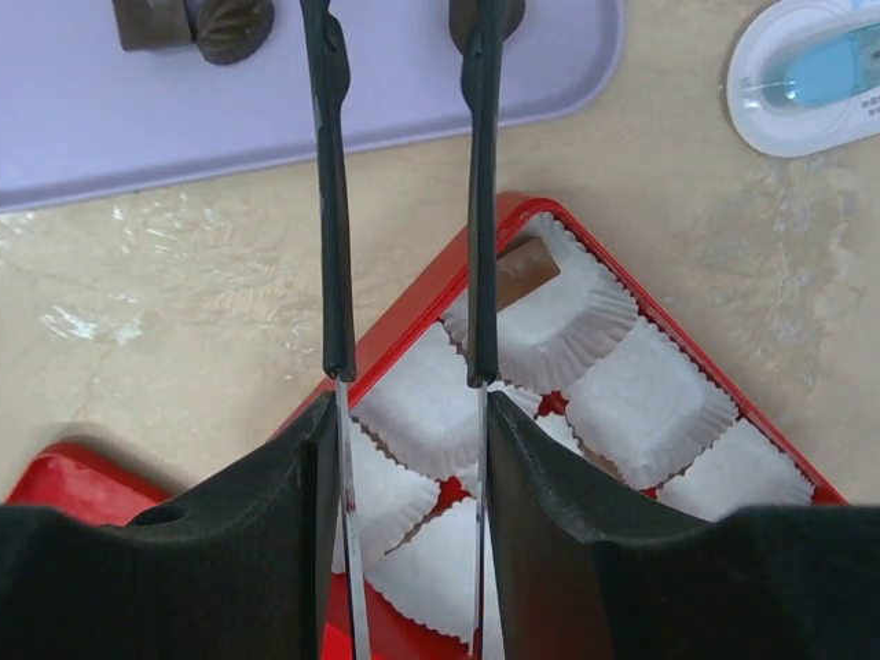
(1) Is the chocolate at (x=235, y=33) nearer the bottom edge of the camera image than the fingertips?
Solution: No.
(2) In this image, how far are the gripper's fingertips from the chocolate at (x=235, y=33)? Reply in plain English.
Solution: 17.8 cm.
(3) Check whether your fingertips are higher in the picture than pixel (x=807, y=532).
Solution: Yes.
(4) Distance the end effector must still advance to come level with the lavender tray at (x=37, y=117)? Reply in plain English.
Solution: 14.9 cm in the pointing direction.
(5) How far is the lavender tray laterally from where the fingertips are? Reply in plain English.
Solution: My estimate is 16.0 cm to the left.
